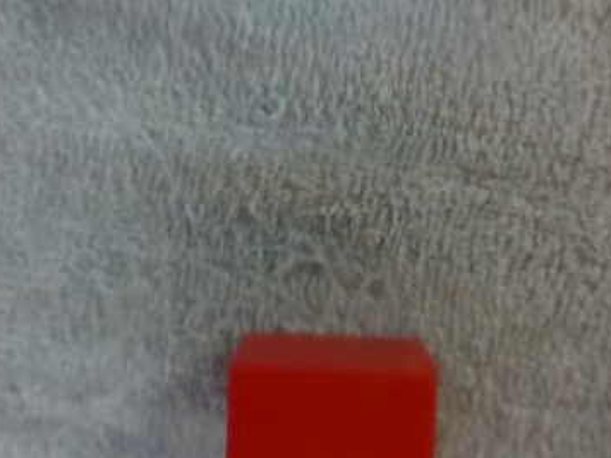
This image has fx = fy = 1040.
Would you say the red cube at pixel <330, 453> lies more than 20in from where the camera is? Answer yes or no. No
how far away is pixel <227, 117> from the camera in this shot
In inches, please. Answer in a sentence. As far as I can tell, pixel <227, 117> is 9.0in from the camera.
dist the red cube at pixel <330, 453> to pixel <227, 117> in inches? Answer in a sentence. The real-world distance between the red cube at pixel <330, 453> and pixel <227, 117> is approximately 3.1in.
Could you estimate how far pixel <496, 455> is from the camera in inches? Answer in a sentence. Pixel <496, 455> has a depth from the camera of 9.1in.
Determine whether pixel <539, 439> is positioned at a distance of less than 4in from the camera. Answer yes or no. No
